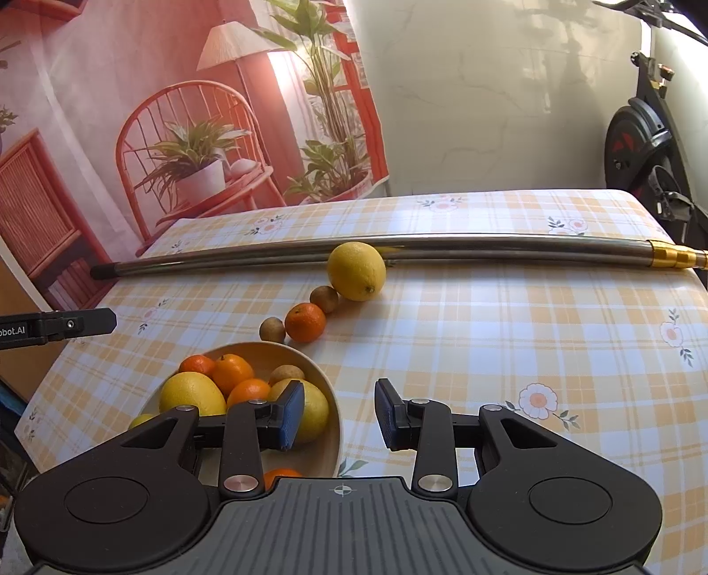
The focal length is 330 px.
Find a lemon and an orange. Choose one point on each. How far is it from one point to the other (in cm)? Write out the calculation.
Lemon: pixel (355, 264), depth ~ 30.4 cm
Orange: pixel (305, 322), depth ~ 29.6 cm
Gap across the image ~ 6.9 cm
Depth gap = 30.4 - 29.6 = 0.8 cm
Straight-line distance = sqrt(gap across the image**2 + depth gap**2) = sqrt(6.9**2 + 0.8**2) = 6.9 cm
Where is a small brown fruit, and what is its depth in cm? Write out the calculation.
Location: (323, 296)
Edges: (314, 289), (336, 306)
Apparent size = sqrt((336 - 314)**2 + (306 - 289)**2) = 28 px
Real size ~ 2.8 cm
Distance = focal length * real size / apparent size = 330 * 2.8 / 28 = 33.0 cm
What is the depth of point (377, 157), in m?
1.18
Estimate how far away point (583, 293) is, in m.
0.26
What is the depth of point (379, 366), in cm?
27.0
